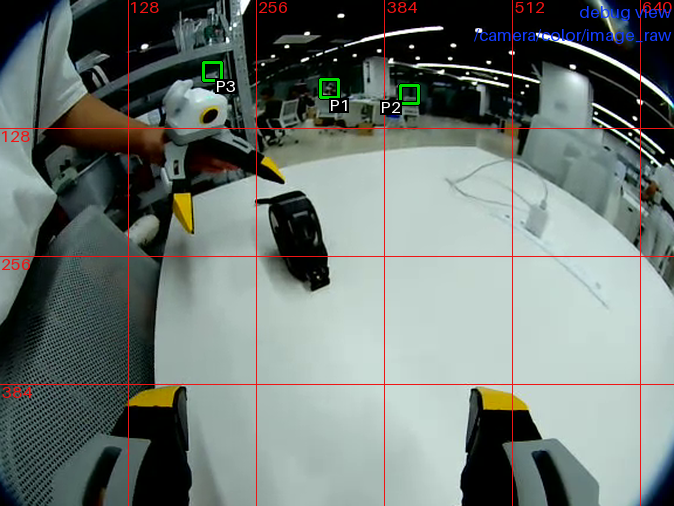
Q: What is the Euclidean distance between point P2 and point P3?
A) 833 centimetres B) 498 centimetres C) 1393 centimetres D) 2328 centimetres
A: B) 498 centimetres
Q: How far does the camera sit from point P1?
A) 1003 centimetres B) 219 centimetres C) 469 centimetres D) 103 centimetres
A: C) 469 centimetres
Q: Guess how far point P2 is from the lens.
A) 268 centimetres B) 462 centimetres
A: B) 462 centimetres
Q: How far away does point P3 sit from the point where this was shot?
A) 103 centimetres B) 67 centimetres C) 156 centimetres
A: A) 103 centimetres
